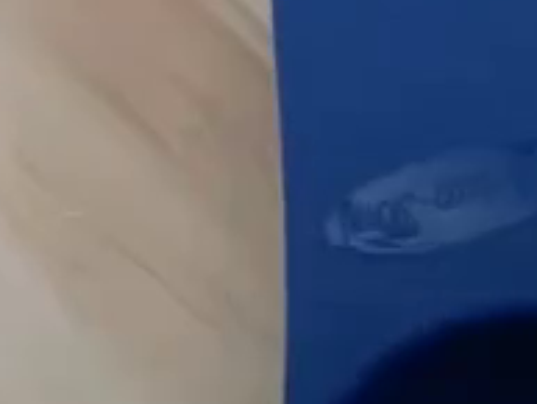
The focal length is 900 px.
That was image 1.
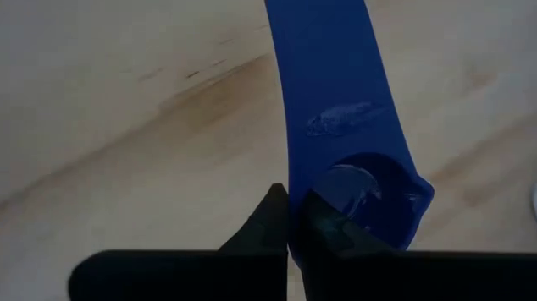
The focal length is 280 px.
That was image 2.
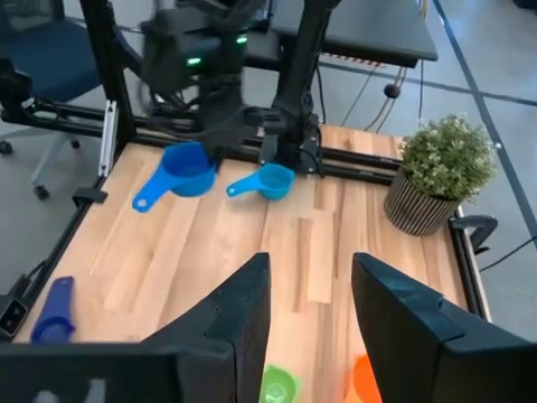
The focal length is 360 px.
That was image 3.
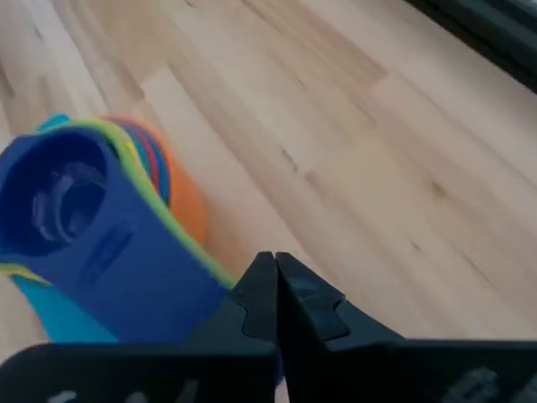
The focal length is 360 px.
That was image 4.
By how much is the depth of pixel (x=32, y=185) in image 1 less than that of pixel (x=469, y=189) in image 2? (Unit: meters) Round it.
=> 0.08 m
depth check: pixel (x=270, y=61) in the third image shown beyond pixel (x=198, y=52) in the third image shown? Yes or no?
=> Yes
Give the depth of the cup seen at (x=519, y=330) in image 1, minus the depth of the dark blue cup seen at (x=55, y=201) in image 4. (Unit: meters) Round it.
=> -0.05 m
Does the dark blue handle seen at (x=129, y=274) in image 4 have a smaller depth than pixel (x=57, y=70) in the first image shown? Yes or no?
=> Yes
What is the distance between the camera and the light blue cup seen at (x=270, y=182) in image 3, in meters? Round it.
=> 0.75 m
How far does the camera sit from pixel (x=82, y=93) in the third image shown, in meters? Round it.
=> 1.54 m
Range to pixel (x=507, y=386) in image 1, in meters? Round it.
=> 0.10 m
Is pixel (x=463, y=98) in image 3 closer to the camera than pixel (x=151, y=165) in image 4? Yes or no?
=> No
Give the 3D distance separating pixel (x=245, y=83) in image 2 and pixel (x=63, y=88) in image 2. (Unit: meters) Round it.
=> 0.10 m
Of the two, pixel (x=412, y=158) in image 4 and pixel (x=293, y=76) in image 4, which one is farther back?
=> Pixel (x=293, y=76) in image 4
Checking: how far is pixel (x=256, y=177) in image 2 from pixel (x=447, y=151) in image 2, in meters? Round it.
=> 0.15 m
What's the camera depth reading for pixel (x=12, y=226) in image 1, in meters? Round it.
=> 0.14 m
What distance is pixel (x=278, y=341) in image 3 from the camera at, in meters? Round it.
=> 0.57 m
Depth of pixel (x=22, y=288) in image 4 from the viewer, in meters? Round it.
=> 0.13 m
